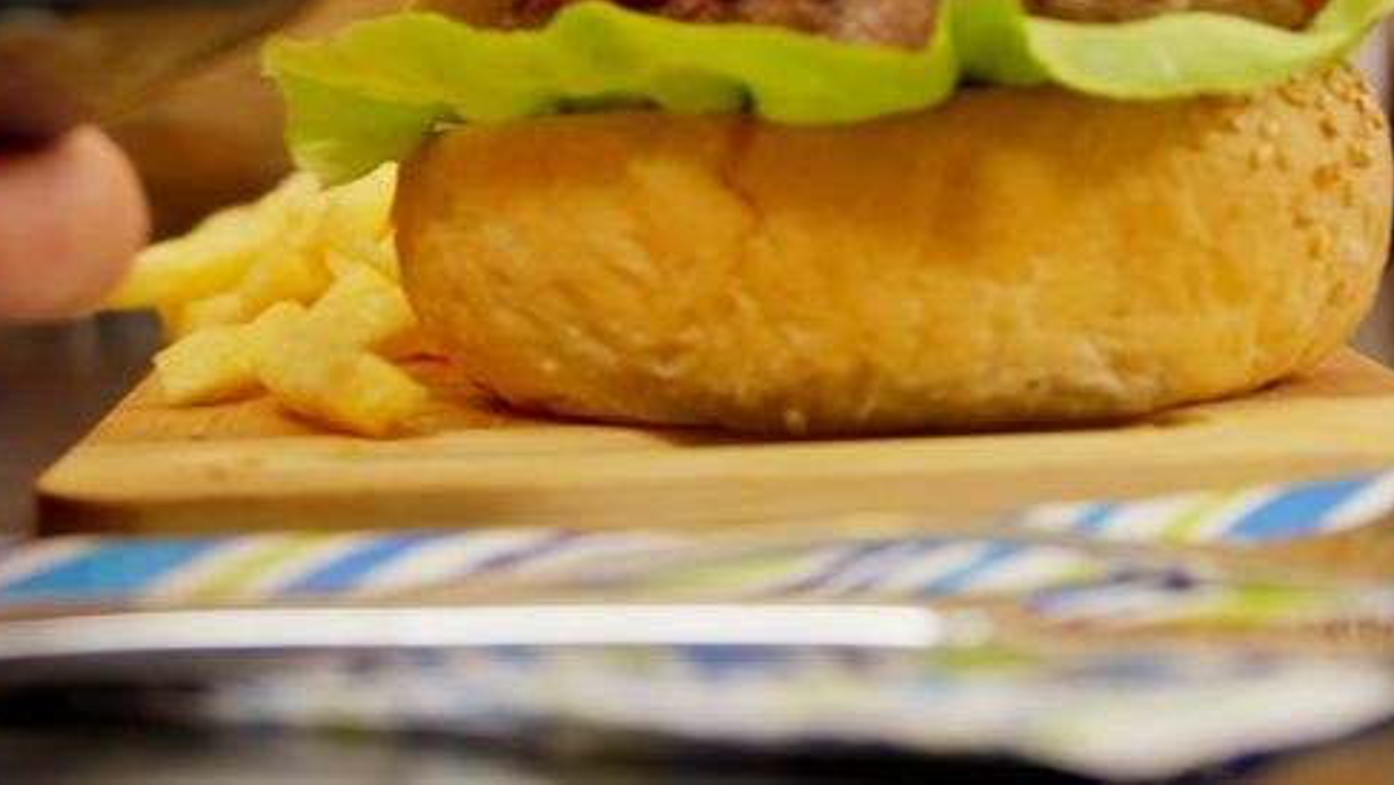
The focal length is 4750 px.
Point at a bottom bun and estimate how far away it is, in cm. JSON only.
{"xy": [905, 262], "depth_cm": 50.2}
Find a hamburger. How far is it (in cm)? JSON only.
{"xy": [883, 47], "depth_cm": 50.9}
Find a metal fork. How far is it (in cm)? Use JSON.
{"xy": [1355, 554], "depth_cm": 42.0}
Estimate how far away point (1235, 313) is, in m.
0.507
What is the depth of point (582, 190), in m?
0.519
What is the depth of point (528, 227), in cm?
51.8
